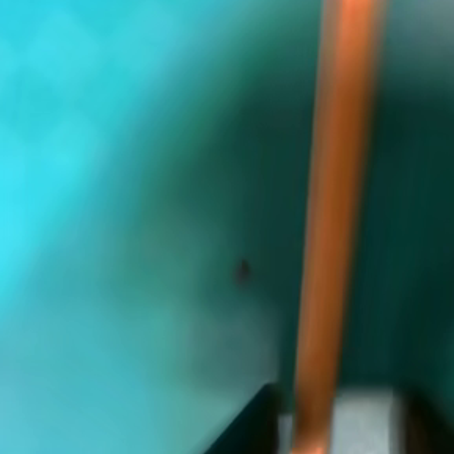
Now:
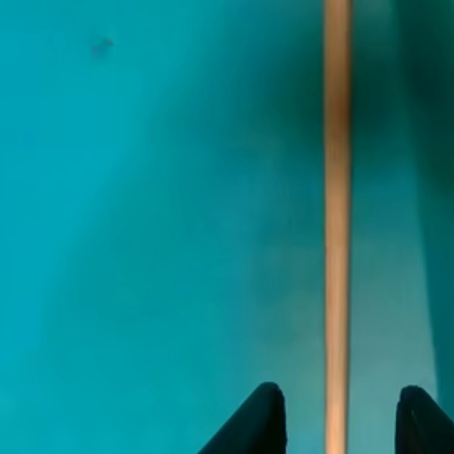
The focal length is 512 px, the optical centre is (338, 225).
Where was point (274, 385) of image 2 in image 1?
on the gripper
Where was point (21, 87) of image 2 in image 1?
[119, 301]
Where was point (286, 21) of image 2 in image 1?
out of view
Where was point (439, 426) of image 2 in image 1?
on the gripper
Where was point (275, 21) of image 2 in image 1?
out of view
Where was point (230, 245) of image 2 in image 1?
out of view
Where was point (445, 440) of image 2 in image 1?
on the gripper
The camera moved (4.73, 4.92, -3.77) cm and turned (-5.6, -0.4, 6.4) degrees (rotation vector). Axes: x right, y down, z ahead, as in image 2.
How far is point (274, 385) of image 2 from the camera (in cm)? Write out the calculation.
Match in image 1: it moves with the camera, so can't triangulate
Depth: about 9.2 cm
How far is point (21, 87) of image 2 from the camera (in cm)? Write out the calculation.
Match in image 1: (119, 301)
Lens distortion: small
With the camera's turn undone = (119, 301) rotated by (5.6, 0.4, -6.4) degrees = (133, 274)
Parallax in y = 274 - 87 = 187 px
Pixels from centre = 274 - 225 = 49 px
Depth = (focal length * move down - pixels from centre * move ahead) / parallax = (512 * 4.92 - 49 * (-3.77)) / 187 = (2519.04 - (-184.73)) / 187 = 2703.77 / 187 = 14.5 cm
